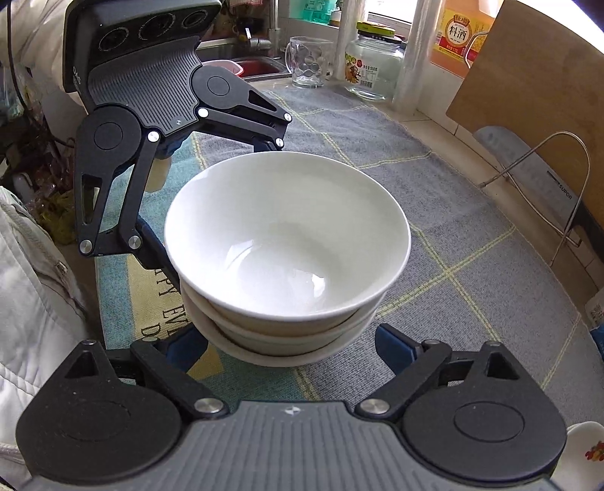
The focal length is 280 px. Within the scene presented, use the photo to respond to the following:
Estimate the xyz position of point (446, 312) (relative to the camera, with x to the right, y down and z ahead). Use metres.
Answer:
(0.125, 0.044, 0.201)

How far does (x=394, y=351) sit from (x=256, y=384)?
0.311 ft

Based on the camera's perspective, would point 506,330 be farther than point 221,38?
No

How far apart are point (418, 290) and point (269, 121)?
0.178 meters

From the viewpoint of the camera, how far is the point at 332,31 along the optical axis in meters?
0.551

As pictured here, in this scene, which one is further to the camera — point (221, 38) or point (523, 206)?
point (221, 38)

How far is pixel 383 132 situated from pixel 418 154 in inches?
2.37

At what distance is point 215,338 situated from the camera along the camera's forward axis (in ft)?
0.361

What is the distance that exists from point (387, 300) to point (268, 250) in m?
0.109

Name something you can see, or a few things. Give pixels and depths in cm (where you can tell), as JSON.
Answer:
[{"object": "sink", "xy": [252, 67], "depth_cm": 60.8}, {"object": "glass mug", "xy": [308, 62]}, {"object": "jar", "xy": [371, 62], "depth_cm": 39.3}]

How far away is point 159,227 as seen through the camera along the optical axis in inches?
9.20

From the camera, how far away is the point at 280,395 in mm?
160

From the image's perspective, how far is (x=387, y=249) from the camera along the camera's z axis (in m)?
0.119

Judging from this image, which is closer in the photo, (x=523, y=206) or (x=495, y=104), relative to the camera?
(x=495, y=104)

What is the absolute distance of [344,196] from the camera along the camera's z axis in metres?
0.143

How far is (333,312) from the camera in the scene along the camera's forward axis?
87 mm

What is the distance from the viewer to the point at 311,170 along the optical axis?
0.145 meters

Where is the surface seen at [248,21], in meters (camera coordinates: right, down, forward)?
(-0.157, -0.875, 0.758)
